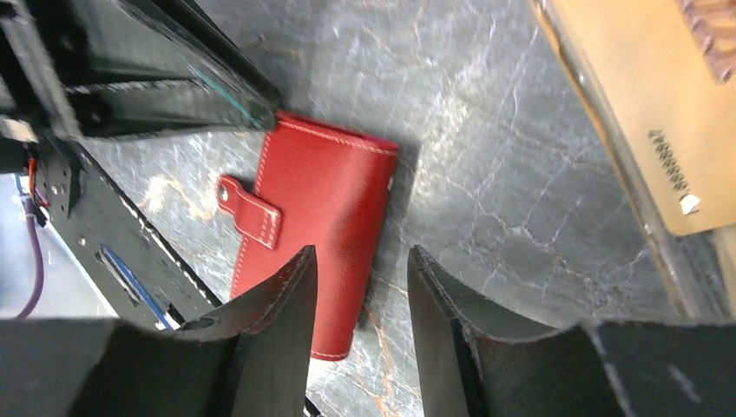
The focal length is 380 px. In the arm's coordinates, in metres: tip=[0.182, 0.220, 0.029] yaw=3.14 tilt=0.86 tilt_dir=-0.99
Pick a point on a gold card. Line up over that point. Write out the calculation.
Gold card: pixel (670, 100)
Where the gripper would land: (395, 236)
Gap right in the picture ≈ 0.091 m
Gap up in the picture ≈ 0.055 m
Picture right, in the arm's axes = (cos(yaw), sin(yaw)) = (cos(3.14), sin(3.14)) = (-1.000, 0.002)
Picture up, in the arm's axes = (-sin(yaw), cos(yaw)) = (-0.002, -1.000)
Move = gap right * picture right + gap up * picture up = 0.091 * (-1.000, 0.002) + 0.055 * (-0.002, -1.000) = (-0.091, -0.055) m
Goal = tip + move = (0.182, 0.220) + (-0.091, -0.055) = (0.091, 0.165) m
Length of the move = sqrt((-0.091)^2 + (-0.055)^2) = 0.106 m
Lined up already (within 0.02 m)? 0.106 >= 0.02, so no
